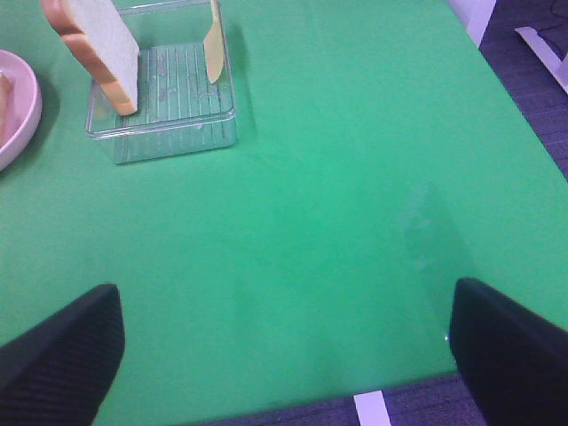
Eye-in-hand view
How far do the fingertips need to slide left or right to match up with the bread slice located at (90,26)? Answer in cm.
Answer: left 16.3 centimeters
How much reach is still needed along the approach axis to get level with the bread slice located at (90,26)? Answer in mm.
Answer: 321 millimeters
